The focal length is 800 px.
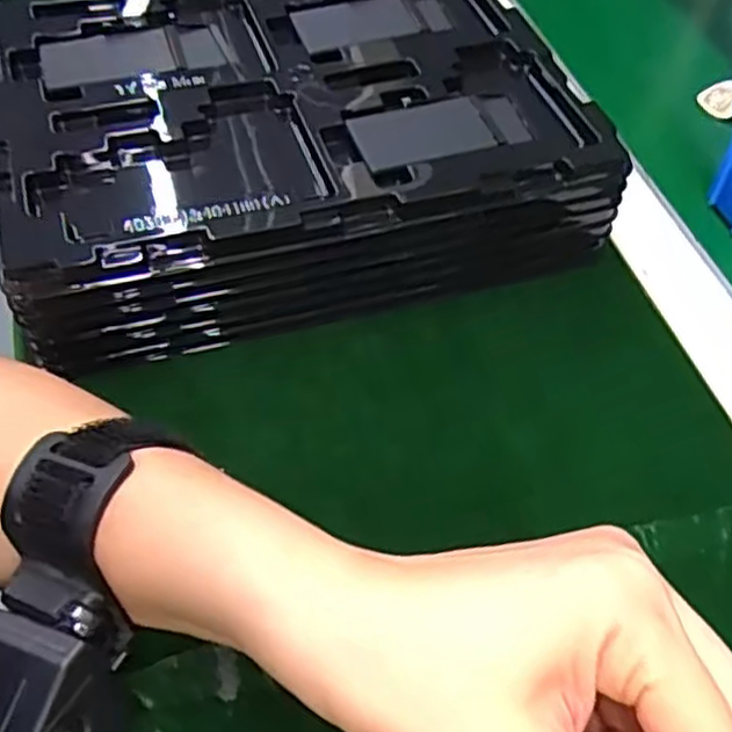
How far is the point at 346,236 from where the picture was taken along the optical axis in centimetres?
33.6

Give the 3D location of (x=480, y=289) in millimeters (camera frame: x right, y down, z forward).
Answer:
(56, -38, 391)

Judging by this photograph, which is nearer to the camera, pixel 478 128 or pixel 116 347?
pixel 116 347

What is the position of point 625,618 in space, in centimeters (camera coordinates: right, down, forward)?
(5.6, 5.5, 17.4)

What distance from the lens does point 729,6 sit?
0.869 metres

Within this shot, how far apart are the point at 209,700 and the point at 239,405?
121mm

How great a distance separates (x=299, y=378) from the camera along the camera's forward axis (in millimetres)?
352

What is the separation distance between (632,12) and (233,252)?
69.3 centimetres

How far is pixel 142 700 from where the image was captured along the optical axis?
0.269 meters

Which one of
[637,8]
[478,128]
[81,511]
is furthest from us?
[637,8]

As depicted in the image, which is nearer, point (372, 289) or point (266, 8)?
point (372, 289)

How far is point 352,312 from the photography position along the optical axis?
37.6 centimetres

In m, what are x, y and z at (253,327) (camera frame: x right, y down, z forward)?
(-0.051, -0.017, 0.361)

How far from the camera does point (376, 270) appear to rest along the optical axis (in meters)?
0.358

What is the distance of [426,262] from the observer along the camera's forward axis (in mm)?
365

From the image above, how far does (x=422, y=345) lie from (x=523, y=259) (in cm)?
7.2

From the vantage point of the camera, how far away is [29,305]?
0.307m

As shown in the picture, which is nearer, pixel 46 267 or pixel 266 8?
pixel 46 267

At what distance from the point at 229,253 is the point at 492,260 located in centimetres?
12.9

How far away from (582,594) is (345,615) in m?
0.056

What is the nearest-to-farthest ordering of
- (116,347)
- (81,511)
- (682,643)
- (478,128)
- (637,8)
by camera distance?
(682,643) < (81,511) < (116,347) < (478,128) < (637,8)

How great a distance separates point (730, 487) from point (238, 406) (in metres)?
0.209

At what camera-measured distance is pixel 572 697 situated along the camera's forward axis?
0.583 ft
